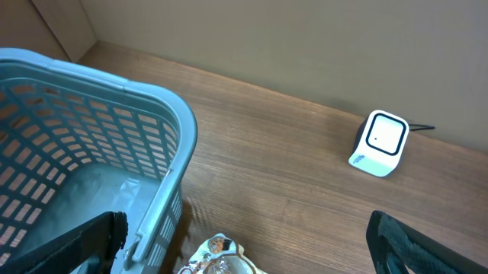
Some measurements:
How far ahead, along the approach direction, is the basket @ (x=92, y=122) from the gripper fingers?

The basket @ (x=92, y=122) is 27.0cm ahead.

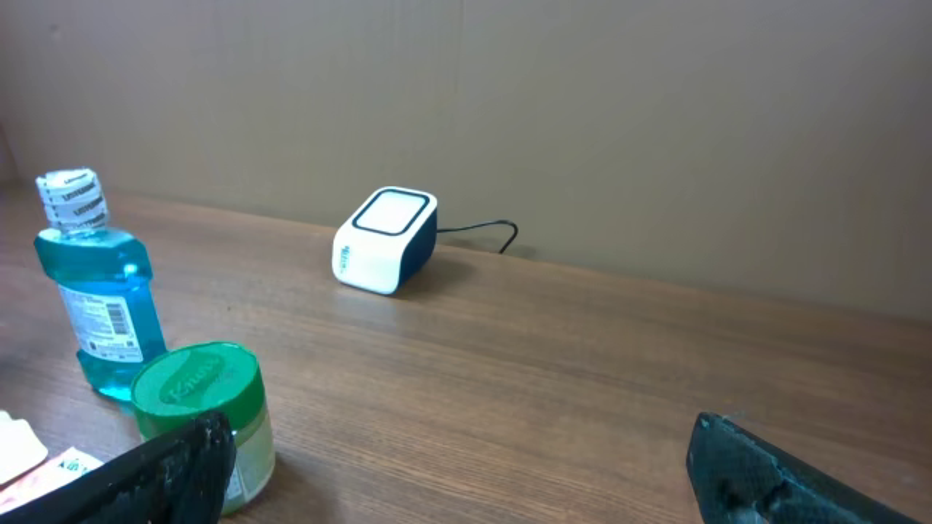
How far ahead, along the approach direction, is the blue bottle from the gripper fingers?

The blue bottle is 20.5cm ahead.

